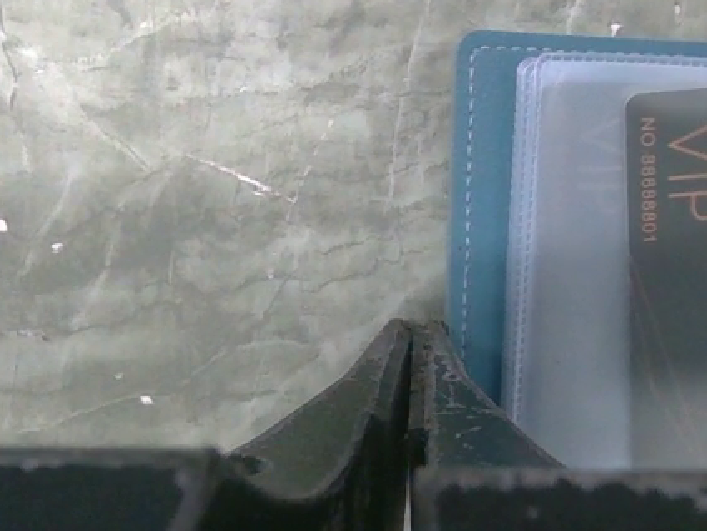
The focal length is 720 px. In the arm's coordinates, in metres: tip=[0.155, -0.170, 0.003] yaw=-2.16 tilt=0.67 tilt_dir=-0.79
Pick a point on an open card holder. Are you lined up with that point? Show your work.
Open card holder: pixel (479, 213)
Where the gripper would land, going straight down: (410, 328)
Gap right in the picture ≈ 0.014 m
Gap up in the picture ≈ 0.025 m
Picture right, in the arm's axes = (cos(yaw), sin(yaw)) = (cos(-2.16), sin(-2.16)) = (-0.556, -0.831)
Picture up, in the arm's axes = (-sin(yaw), cos(yaw)) = (0.831, -0.556)
Move = gap right × picture right + gap up × picture up = 0.014 × (-0.556, -0.831) + 0.025 × (0.831, -0.556) = (0.013, -0.026) m
Target = tip + move = (0.155, -0.170) + (0.013, -0.026) = (0.168, -0.196) m
Distance to move = √(0.013² + (-0.026)²) = 0.029 m
Lined up (within 0.02 m)? 0.029 ≥ 0.02, so no
